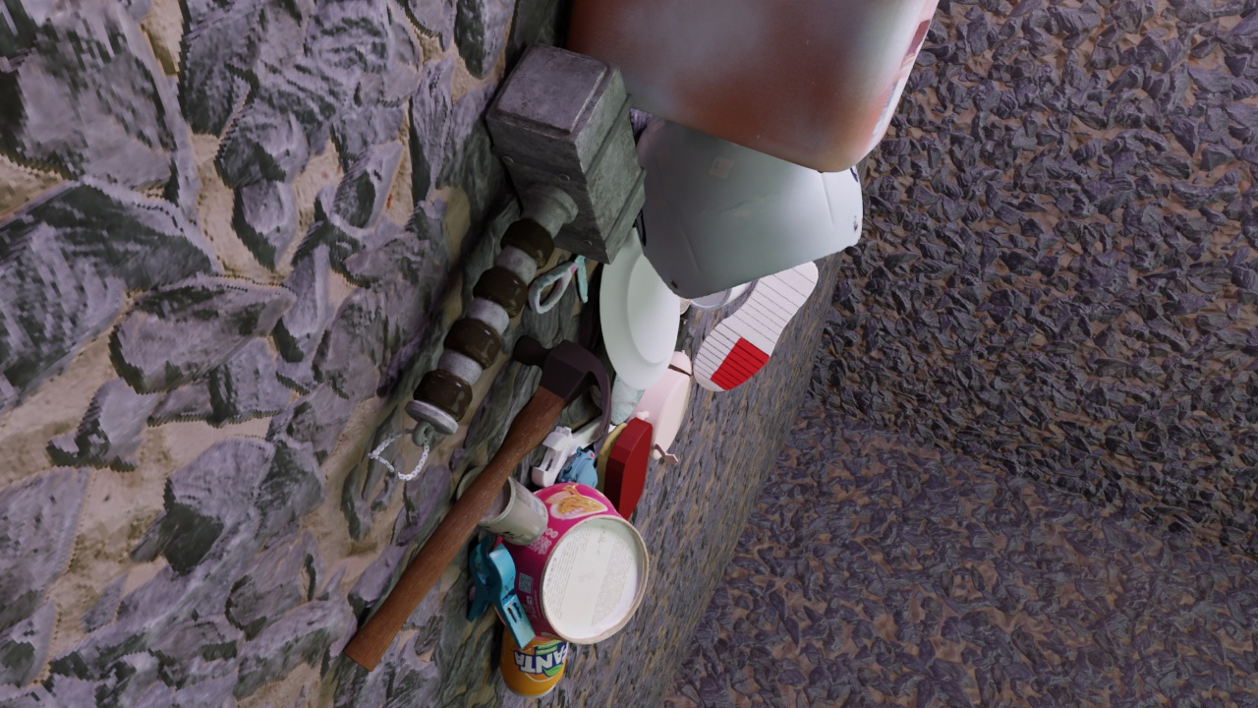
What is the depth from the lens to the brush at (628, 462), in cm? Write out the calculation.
Edges: (639, 418), (620, 515)
Real size across the line of sight ≈ 12.7 cm
Apparent size = √((639 - 620)² + (515 - 418)²) = 99 px
Focal length ≈ 900 px
Depth = focal length × real size / apparent size = 900 × 12.7 / 99 = 115.5 cm
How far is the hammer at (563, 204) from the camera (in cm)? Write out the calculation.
Edges: (560, 49), (414, 477)
Real size across the line of sight ≈ 33.7 cm
Apparent size = √((560 - 414)² + (477 - 49)²) = 452 px
Depth = focal length × real size / apparent size = 900 × 33.7 / 452 = 67.1 cm
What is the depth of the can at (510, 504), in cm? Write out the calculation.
Edges: (458, 483), (547, 528)
Real size across the line of sight ≈ 9.5 cm
Apparent size = √((547 - 458)² + (528 - 483)²) = 100 px
Depth = focal length × real size / apparent size = 900 × 9.5 / 100 = 85.5 cm
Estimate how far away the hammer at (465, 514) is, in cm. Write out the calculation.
Edges: (552, 347), (372, 668)
Real size across the line of sight ≈ 31.4 cm
Apparent size = √((552 - 372)² + (668 - 347)²) = 368 px
Depth = focal length × real size / apparent size = 900 × 31.4 / 368 = 76.8 cm
